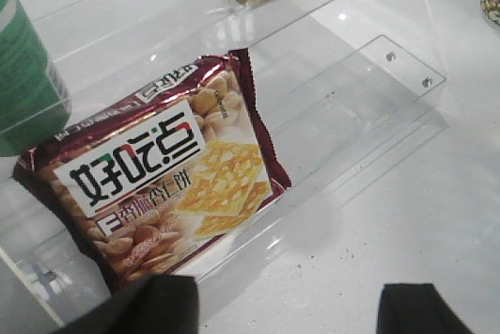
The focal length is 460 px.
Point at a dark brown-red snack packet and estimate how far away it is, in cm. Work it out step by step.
Location: (148, 180)
Edge pixels: (67, 227), (261, 122)
Apparent span = √((261 - 67)² + (227 - 122)²) = 221 px
Real span ≈ 13.5 cm
Distance from the camera = focal length × real span / apparent span = 460 × 13.5 / 221 = 28.1 cm
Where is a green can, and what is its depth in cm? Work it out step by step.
Location: (32, 106)
Edge pixels: (31, 23), (31, 147)
Apparent span = 147 - 23 = 124 px
Real span ≈ 6.5 cm
Distance from the camera = focal length × real span / apparent span = 460 × 6.5 / 124 = 24.1 cm
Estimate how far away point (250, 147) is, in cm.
30.9
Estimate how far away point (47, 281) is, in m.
0.337
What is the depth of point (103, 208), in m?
0.260
